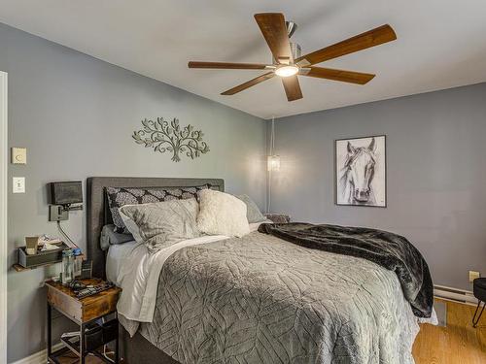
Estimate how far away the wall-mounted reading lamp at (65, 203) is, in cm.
214.5
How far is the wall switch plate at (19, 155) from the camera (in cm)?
196.7
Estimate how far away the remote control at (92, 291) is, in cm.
185.0
